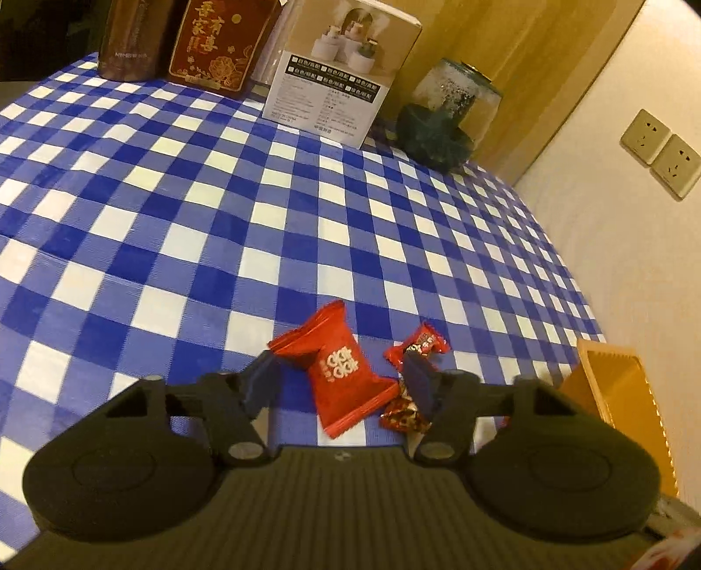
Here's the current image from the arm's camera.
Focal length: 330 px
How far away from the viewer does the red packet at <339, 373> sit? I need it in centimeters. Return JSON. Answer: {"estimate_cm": 16.4}
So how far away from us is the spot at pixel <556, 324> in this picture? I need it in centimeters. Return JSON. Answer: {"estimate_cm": 34.8}
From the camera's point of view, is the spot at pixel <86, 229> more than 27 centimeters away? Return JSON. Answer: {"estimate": false}
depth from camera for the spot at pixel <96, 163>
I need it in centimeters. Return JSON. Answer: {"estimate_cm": 20.4}
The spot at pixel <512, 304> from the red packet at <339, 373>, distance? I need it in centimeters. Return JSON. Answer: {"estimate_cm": 25.2}
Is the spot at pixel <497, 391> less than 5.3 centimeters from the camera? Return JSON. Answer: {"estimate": false}
